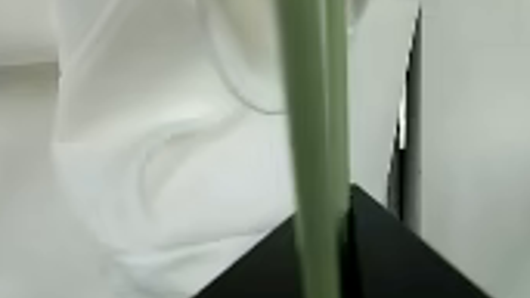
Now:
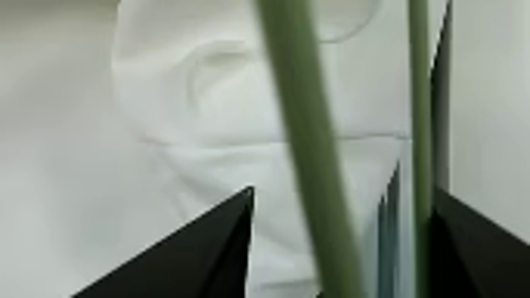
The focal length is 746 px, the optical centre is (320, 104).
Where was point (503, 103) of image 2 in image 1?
[477, 163]
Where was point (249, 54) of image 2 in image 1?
[203, 133]
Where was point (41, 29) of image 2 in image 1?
out of view
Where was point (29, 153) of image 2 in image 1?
out of view
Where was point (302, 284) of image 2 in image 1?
out of view
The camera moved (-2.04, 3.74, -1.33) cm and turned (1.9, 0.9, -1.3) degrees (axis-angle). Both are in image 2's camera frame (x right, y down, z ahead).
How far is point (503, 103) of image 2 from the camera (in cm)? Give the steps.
Match in image 1: (477, 163)
Lens distortion: small
Without the rotation = (477, 163) rotated by (-1.9, -0.9, 1.3) degrees = (464, 191)
Shift in y = 191 - 103 = 88 px
Pixels from centre = 191 - 104 = 87 px
Depth = (focal length × move down - pixels from centre × move ahead) / shift = (746 × 3.74 - 87 × (-1.33)) / 88 = (2790.04 - (-115.71)) / 88 = 2905.75 / 88 = 33.0 cm
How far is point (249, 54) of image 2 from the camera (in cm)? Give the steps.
Match in image 1: (203, 133)
Lens distortion: small
Without the rotation = (203, 133) rotated by (-1.9, -0.9, 1.3) degrees = (190, 155)
Shift in y = 155 - 54 = 101 px
Pixels from centre = 155 - 104 = 51 px
Depth = (focal length × move down - pixels from centre × move ahead) / shift = (746 × 3.74 - 51 × (-1.33)) / 101 = (2790.04 - (-67.83)) / 101 = 2857.87 / 101 = 28.3 cm
